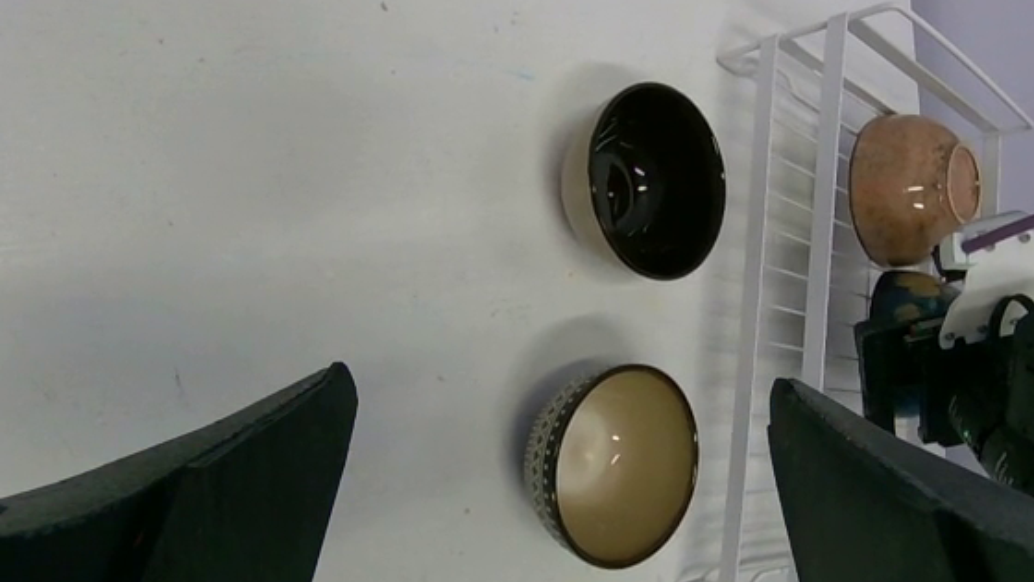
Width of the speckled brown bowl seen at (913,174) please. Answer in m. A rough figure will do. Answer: 0.11 m or so.
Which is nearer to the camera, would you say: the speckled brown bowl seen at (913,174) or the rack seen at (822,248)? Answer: It looks like the rack is nearer.
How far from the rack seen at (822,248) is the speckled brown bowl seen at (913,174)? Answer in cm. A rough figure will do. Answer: They're about 16 cm apart.
